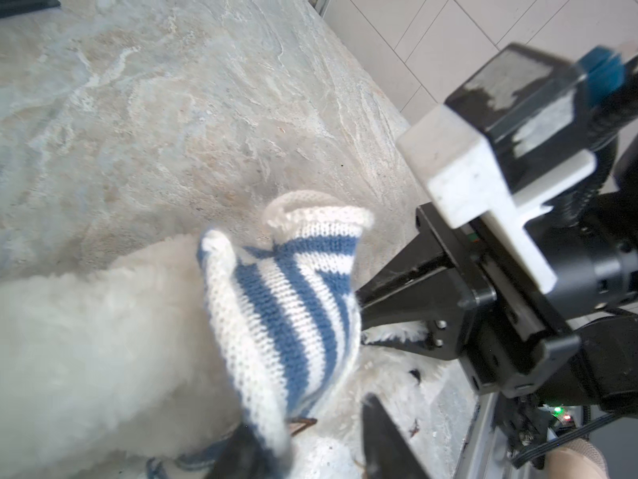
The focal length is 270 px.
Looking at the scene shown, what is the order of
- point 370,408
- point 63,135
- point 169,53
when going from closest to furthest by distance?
point 370,408 < point 63,135 < point 169,53

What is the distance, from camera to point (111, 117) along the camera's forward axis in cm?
26.0

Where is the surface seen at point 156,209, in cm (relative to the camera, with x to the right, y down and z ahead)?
(-14.5, -2.4, 23.8)

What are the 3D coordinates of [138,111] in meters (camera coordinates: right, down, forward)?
(-0.184, -0.122, 0.278)

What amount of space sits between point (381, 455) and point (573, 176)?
0.097 m

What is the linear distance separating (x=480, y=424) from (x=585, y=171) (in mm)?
322

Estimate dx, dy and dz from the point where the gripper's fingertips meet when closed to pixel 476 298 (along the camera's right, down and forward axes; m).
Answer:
(0.077, -0.029, 0.036)

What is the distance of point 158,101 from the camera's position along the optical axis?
0.296m

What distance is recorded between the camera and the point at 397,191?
0.443m

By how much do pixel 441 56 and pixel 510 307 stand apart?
609mm

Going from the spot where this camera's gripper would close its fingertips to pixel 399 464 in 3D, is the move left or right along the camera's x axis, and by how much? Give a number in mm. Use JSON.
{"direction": "right", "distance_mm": 21}

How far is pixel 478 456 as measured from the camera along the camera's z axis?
276 mm

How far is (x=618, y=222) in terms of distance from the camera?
0.455 feet

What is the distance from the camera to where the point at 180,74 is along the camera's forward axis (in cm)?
33.1

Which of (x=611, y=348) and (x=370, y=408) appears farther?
(x=611, y=348)

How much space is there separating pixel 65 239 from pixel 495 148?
10.43 inches

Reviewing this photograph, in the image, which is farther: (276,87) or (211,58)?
(276,87)

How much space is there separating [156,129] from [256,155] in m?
0.105

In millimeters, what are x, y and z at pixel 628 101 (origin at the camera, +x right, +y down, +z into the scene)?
(91, -37, 83)

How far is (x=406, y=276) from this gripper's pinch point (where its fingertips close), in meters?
0.088

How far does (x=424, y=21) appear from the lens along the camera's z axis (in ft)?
1.879

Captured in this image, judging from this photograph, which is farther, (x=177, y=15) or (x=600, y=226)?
(x=177, y=15)

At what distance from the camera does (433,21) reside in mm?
563

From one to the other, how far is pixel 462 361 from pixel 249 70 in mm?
430

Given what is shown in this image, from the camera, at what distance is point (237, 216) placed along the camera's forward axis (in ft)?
0.901

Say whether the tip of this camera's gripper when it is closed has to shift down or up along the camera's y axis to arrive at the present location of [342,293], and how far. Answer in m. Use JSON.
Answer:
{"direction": "up", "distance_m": 0.037}

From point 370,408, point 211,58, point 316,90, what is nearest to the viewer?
point 370,408
